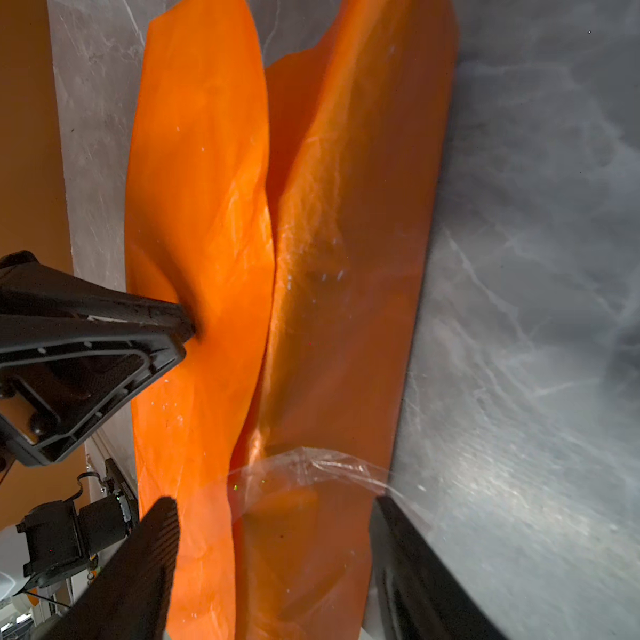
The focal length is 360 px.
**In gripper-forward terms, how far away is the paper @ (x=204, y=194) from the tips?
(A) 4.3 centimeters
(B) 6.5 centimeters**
(B) 6.5 centimeters

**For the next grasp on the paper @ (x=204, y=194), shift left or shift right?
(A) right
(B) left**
(B) left

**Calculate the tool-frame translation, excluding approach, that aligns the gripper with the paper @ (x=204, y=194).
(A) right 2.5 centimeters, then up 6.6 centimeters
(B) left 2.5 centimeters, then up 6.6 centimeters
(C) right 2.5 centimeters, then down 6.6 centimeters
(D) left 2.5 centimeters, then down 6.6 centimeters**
(B) left 2.5 centimeters, then up 6.6 centimeters

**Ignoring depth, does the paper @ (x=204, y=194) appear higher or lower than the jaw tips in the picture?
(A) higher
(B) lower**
(A) higher

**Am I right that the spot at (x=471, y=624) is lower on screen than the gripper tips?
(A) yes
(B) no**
(A) yes

